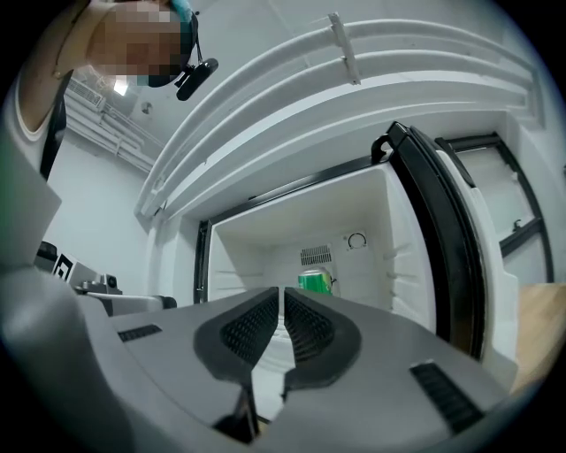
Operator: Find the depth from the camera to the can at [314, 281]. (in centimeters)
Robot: 23.3 cm.
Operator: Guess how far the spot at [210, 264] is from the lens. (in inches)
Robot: 10.8 in.
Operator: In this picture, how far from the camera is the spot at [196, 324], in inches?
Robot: 1.8 in.
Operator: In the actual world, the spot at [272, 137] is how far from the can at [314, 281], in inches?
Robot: 40.5 in.
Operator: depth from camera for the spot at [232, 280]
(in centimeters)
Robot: 30.9 cm.
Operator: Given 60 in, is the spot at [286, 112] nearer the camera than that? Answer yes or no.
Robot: Yes.
